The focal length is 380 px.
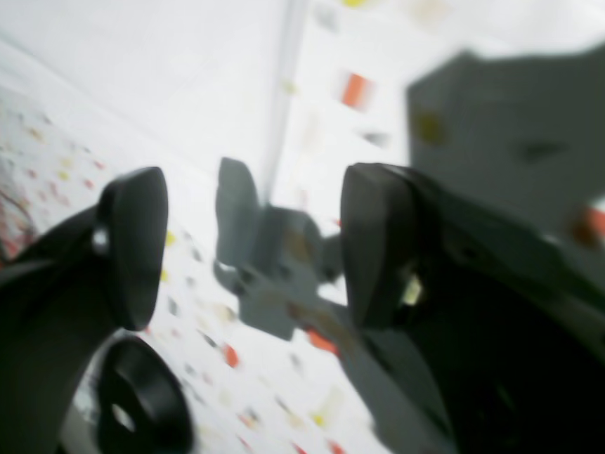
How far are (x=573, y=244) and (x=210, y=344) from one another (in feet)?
0.526

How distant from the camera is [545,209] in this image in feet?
0.308

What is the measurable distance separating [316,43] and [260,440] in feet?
0.622

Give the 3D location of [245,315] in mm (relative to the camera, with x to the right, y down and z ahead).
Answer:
(-26, 40, 170)

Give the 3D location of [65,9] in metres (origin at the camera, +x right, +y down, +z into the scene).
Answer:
(-0.110, -0.102, 0.166)

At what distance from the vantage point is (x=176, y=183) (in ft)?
0.542

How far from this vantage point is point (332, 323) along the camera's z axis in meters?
0.140

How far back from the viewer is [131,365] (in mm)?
245

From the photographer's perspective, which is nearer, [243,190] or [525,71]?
[525,71]

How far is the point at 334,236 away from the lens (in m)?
0.127

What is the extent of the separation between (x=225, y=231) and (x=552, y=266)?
0.362 feet

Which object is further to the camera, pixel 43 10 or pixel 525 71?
pixel 43 10

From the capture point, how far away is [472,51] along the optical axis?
0.091 meters

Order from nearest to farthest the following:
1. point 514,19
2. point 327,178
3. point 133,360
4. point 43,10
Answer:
point 514,19
point 327,178
point 43,10
point 133,360

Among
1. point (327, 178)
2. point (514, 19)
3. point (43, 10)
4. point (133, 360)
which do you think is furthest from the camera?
point (133, 360)

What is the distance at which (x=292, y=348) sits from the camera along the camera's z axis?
0.158 meters

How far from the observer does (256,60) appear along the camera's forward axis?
12.4cm

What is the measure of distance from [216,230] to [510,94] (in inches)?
4.49

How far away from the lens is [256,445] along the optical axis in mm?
204

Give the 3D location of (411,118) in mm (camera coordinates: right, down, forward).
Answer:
(29, -29, 104)

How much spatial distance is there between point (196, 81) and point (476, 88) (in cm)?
9.5

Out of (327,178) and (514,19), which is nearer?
(514,19)

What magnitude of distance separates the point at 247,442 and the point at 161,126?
0.561 feet
